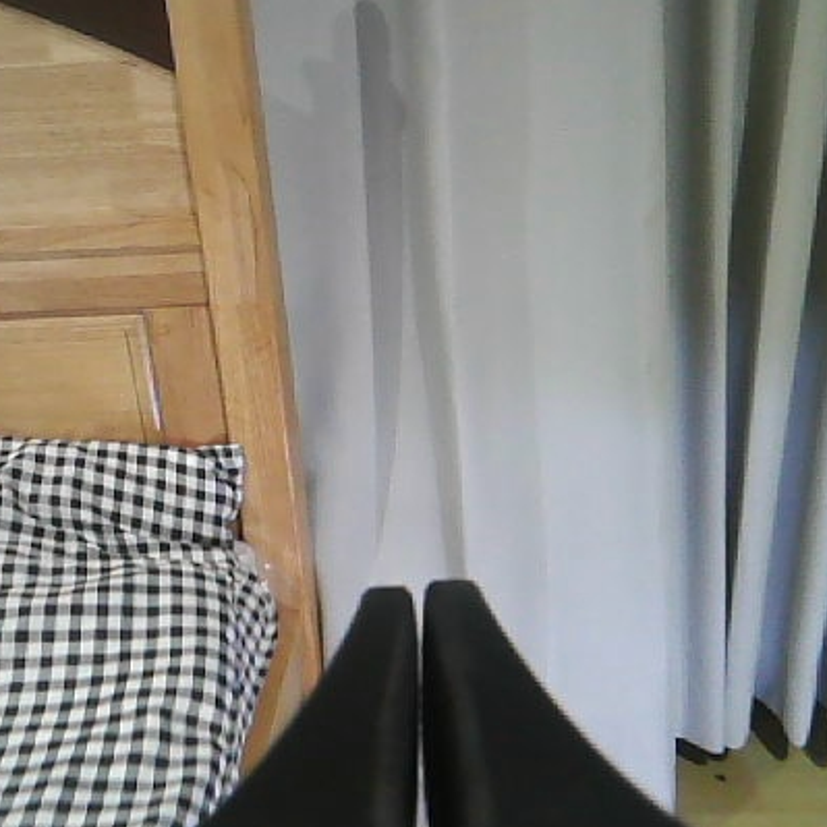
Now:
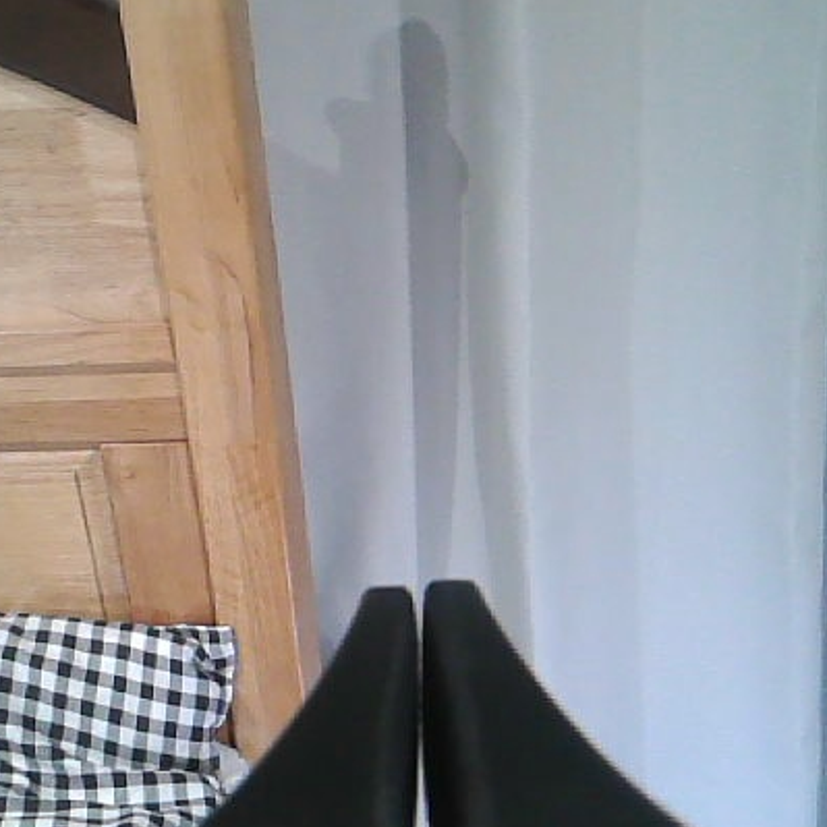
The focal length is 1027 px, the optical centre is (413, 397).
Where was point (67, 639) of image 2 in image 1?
[120, 455]
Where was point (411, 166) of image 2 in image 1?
[365, 109]
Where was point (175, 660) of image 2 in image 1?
[200, 468]
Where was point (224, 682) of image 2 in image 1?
[236, 487]
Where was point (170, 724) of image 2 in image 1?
[198, 512]
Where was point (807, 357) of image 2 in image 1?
[651, 244]
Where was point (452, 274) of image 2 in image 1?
[397, 189]
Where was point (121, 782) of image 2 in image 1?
[165, 548]
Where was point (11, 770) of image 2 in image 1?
[85, 540]
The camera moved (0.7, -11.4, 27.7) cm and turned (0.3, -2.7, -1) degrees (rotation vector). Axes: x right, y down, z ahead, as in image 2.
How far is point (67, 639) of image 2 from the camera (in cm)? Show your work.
Match in image 1: (120, 455)
Lens distortion: small
Without the rotation = (120, 455) rotated by (-0.3, 2.7, 1) degrees = (171, 455)
Disparity in y = 455 − 639 = -184 px
Pixels from centre = 455 − 397 = 58 px
Depth = (focal length × move down − pixels from centre × move ahead) / disparity = (1027 × (-11.4) − 58 × 27.7) / (-184) = (-11707.8 − 1606.6) / (-184) = -13314.4 / (-184) = 72.4 cm
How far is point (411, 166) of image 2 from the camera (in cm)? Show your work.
Match in image 1: (365, 109)
Lens distortion: small
Without the rotation = (365, 109) rotated by (-0.3, 2.7, 1) degrees = (418, 115)
Disparity in y = 115 − 166 = -51 px
Pixels from centre = 115 − 397 = -282 px
Depth = (focal length × move down − pixels from centre × move ahead) / disparity = (1027 × (-11.4) − (-282) × 27.7) / (-51) = (-11707.8 − (-7811.4)) / (-51) = -3896.4 / (-51) = 76.4 cm
